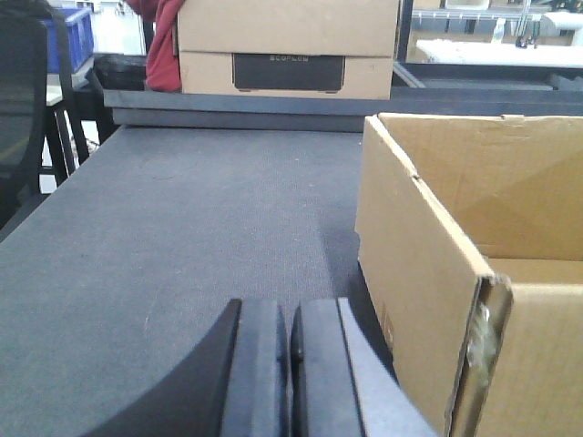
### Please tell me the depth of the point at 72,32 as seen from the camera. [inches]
Approximately 53.4 in.

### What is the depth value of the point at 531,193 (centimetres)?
Looks like 54.7 cm.

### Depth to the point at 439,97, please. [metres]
The point at 439,97 sits about 1.028 m away.

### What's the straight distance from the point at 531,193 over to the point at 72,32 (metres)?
Roughly 1.324 m in a straight line.

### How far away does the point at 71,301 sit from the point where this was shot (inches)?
Looks like 18.9 in.

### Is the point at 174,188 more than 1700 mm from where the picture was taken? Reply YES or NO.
NO

